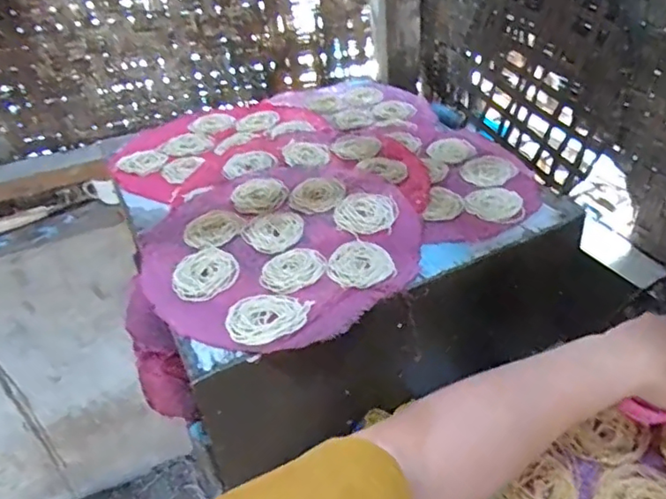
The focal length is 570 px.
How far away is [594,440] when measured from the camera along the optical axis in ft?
1.667

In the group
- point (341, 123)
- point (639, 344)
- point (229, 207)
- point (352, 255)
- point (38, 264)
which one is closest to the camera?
point (639, 344)

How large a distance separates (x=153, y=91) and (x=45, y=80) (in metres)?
0.203

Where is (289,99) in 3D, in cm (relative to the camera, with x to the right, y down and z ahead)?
(-8.1, -28.7, 107.7)

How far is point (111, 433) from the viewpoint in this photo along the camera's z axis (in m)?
1.415

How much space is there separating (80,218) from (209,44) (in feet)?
1.440

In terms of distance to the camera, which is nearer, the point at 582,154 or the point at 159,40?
the point at 582,154

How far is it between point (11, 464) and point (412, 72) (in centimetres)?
126.2

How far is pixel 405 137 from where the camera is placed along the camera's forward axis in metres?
0.911

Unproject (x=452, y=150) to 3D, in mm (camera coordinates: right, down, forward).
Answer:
(186, -154, 866)

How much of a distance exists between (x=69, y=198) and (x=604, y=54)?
1029mm

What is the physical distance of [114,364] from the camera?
1.330 meters

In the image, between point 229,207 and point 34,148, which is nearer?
point 229,207

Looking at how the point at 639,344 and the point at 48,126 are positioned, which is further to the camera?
the point at 48,126

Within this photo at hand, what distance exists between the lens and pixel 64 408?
4.391ft

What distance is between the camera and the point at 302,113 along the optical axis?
3.329ft

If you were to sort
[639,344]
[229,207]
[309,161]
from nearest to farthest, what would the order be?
[639,344] → [229,207] → [309,161]

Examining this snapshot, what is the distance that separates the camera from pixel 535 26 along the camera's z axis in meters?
0.955

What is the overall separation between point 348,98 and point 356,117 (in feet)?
0.300

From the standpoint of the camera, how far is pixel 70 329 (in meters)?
1.247

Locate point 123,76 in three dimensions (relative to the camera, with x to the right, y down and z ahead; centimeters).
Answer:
(-42.5, -35.3, 116.6)

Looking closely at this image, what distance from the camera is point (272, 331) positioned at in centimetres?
59.9

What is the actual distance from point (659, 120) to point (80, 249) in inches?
41.18
